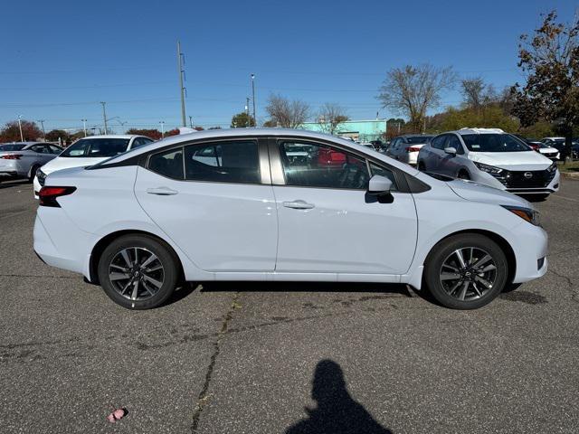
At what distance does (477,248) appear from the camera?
3543 mm

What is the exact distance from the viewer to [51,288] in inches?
169

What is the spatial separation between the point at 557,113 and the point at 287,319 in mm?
19481

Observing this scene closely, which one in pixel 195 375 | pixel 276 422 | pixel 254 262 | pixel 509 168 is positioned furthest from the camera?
pixel 509 168

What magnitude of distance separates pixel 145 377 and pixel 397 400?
65.7 inches

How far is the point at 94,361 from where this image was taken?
2904 millimetres

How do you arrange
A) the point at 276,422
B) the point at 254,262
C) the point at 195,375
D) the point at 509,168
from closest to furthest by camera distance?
the point at 276,422 < the point at 195,375 < the point at 254,262 < the point at 509,168

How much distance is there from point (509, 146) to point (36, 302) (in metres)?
9.89

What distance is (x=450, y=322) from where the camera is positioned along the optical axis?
136 inches

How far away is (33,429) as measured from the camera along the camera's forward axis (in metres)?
2.23

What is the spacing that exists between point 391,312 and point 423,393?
1147 mm

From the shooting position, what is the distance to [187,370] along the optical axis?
2791mm

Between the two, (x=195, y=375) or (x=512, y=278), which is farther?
(x=512, y=278)

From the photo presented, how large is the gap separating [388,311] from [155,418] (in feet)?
7.16

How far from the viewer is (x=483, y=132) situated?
10047 millimetres

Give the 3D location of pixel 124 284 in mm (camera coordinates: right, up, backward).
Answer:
(-1511, -617, -3650)

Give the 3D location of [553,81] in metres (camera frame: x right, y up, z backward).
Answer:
(11.52, 5.91, -17.42)

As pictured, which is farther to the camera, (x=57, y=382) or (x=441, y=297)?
(x=441, y=297)

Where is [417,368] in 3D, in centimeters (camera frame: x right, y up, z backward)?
(90, -106, -280)

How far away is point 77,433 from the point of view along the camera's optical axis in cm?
220

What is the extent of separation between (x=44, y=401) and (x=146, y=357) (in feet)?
2.21

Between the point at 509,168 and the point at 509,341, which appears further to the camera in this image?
the point at 509,168

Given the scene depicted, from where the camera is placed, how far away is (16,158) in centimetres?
1419
